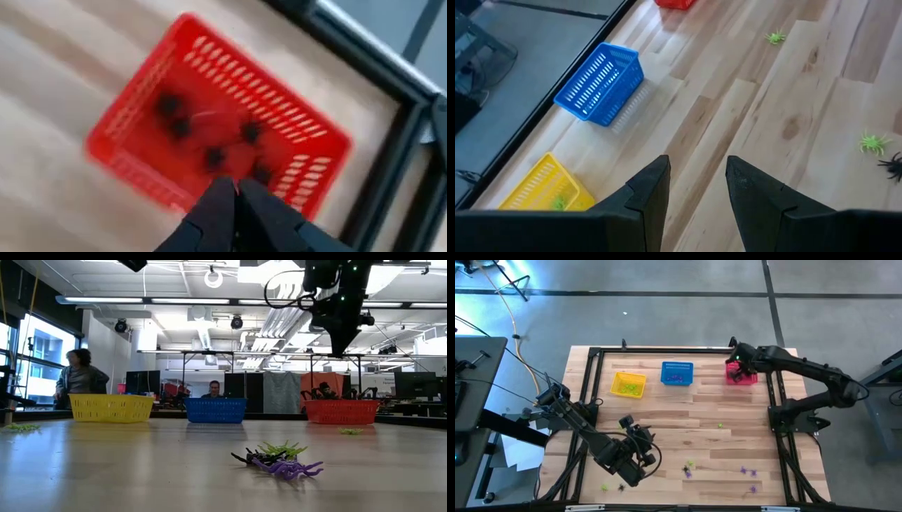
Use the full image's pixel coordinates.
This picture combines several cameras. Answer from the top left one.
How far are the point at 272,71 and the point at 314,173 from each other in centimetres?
9.8

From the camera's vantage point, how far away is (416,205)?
1.068ft

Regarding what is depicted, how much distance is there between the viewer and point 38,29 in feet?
0.822

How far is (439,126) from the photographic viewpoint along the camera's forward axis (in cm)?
32.4

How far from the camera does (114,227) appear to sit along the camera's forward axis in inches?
9.91

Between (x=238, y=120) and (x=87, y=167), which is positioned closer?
(x=87, y=167)

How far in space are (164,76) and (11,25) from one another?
0.118 meters

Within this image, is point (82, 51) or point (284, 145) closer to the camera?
point (82, 51)

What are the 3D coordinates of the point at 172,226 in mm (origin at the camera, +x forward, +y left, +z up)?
(265, 40, -78)

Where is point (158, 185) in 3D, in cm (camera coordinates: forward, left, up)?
(24.5, 4.7, -4.3)

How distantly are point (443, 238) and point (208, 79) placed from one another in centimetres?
27.2

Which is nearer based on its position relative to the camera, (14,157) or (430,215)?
(14,157)

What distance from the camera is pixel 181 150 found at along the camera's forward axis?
271mm

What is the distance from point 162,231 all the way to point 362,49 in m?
0.235

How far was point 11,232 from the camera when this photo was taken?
23.1cm

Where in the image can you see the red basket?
(216, 144)

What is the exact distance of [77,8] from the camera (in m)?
0.261

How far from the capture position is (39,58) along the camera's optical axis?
249 millimetres
